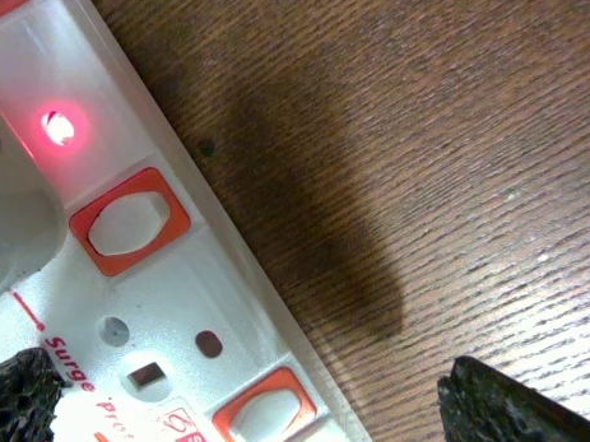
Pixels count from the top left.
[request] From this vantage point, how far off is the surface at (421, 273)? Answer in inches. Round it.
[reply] 4 in
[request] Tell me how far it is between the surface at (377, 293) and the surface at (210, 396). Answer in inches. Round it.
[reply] 2 in
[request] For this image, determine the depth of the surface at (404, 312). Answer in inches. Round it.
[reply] 4 in
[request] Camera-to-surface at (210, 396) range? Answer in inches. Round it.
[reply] 4 in
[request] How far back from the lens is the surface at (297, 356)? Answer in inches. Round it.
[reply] 4 in
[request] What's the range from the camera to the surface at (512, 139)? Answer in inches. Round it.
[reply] 4 in
